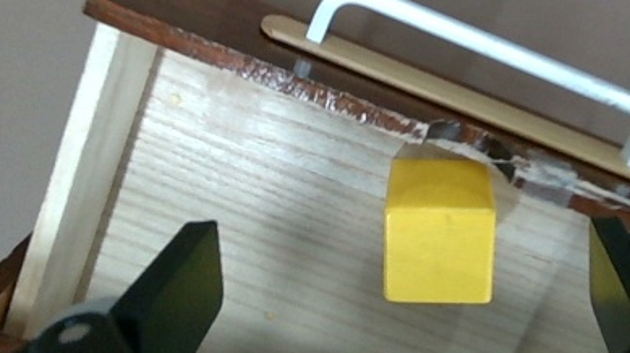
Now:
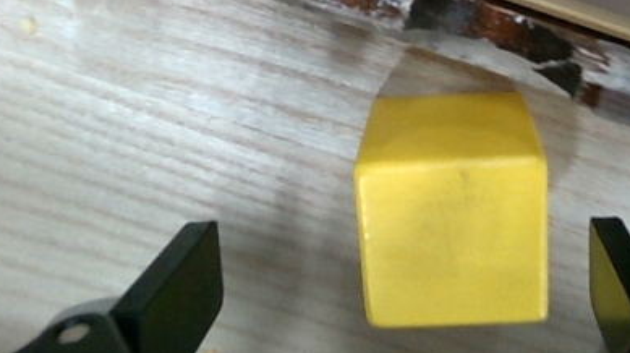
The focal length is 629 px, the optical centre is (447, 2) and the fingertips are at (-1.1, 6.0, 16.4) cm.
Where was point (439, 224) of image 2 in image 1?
[431, 244]
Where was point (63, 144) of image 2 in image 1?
[189, 175]
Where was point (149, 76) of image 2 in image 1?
[249, 136]
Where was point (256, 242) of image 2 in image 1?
[307, 244]
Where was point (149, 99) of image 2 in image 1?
[248, 150]
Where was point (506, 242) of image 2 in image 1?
[469, 256]
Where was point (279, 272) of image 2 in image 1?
[320, 264]
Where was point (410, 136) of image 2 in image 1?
[417, 190]
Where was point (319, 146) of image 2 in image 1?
[355, 186]
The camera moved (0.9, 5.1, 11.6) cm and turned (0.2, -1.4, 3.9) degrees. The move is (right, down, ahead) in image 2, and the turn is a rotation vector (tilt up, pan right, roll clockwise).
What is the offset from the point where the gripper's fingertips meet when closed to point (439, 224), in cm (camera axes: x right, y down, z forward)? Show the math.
Same point in image 1: (431, 244)
Lens distortion: small
Corrected for the turn = (431, 244) rotated by (-0.2, 1.4, -3.9) degrees = (463, 247)
Parallax in x = 463 - 439 = 24 px
Pixels from centre = 463 - 447 = 16 px
Depth = (focal length * move right - pixels from centre * move ahead) / parallax = (629 * 0.9 - 16 * 11.6) / 24 = (566.1 - 185.6) / 24 = 380.5 / 24 = 15.9 cm
Right of the camera = (x - centre x) * depth / focal length = (439 - 447) * 15.9 / 629 = -0.2 cm
Down from the camera = (y - centre y) * depth / focal length = (224 - 2) * 15.9 / 629 = 5.6 cm
Offset = (right, down, depth) - fingertips = (-0.2, 5.6, 15.9) - (-1.1, 6.0, 16.4) = (0.9, -0.4, -0.5) cm
Between the fingers? yes
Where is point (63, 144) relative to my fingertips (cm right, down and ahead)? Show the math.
Same point in image 1: (189, 175)
Lens distortion: small
Corrected for the turn = (189, 175) rotated by (-0.2, 1.4, -3.9) degrees = (219, 192)
Parallax in x = 219 - 63 = 156 px
Pixels from centre = 219 - 447 = -228 px
Depth = (focal length * move right - pixels from centre * move ahead) / parallax = (629 * 0.9 - (-228) * 11.6) / 156 = (566.1 - (-2644.8)) / 156 = 3210.9 / 156 = 20.6 cm
Right of the camera = (x - centre x) * depth / focal length = (63 - 447) * 20.6 / 629 = -12.6 cm
Down from the camera = (y - centre y) * depth / focal length = (144 - 2) * 20.6 / 629 = 4.7 cm
Offset = (right, down, depth) - fingertips = (-12.6, 4.7, 20.6) - (-1.1, 6.0, 16.4) = (-11.5, -1.3, 4.2) cm
Between the fingers? no
